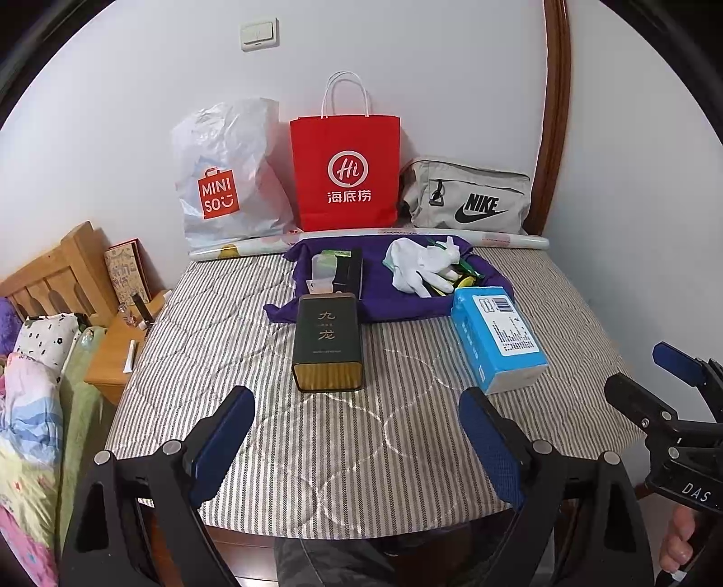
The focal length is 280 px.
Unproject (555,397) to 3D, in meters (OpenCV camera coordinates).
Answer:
(0.289, 0.122, 0.316)

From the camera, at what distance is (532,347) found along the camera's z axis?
311 mm

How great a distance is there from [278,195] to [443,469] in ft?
1.902

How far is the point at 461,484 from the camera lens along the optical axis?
0.249m

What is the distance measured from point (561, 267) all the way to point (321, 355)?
0.793 m

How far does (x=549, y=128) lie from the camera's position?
0.530 metres

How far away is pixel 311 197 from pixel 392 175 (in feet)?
0.607

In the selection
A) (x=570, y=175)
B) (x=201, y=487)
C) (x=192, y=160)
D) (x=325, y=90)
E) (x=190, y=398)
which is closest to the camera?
(x=201, y=487)

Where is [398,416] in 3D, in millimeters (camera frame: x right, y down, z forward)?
(50, 123, 314)

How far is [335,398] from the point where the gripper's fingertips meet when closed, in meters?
0.216

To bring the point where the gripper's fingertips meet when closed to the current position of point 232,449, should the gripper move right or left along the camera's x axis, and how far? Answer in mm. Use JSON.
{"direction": "left", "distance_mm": 45}

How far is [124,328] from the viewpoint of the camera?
2.085ft

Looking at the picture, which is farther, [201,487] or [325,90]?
[325,90]

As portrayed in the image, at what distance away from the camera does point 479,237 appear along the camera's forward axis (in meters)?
0.583

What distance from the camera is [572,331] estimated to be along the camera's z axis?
0.409 m

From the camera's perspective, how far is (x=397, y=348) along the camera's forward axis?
0.392 meters

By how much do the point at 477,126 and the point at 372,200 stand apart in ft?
1.263

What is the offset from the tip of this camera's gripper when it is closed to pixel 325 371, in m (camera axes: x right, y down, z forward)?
(-0.035, 0.030, 0.177)

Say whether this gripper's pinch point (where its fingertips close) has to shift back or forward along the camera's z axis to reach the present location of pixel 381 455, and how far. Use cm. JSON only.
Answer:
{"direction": "forward", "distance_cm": 14.9}

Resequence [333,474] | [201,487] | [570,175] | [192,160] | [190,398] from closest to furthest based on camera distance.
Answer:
1. [201,487]
2. [333,474]
3. [190,398]
4. [192,160]
5. [570,175]

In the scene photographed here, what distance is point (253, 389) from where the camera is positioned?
0.338 metres

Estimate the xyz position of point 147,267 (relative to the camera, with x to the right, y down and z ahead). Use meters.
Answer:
(-0.696, -0.156, 0.724)

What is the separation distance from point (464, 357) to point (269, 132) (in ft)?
1.805

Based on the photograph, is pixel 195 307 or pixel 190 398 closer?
pixel 190 398

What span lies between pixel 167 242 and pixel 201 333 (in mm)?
494

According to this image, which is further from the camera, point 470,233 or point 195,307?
point 470,233

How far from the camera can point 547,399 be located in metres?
0.315
